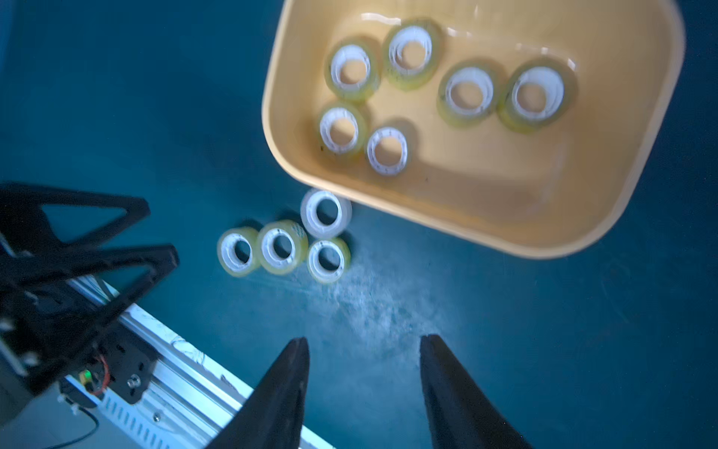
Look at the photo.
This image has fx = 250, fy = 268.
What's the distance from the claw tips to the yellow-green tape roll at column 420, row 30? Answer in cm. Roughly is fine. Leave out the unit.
23
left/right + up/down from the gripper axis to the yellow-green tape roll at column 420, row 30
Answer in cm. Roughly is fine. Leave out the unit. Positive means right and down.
5, -12
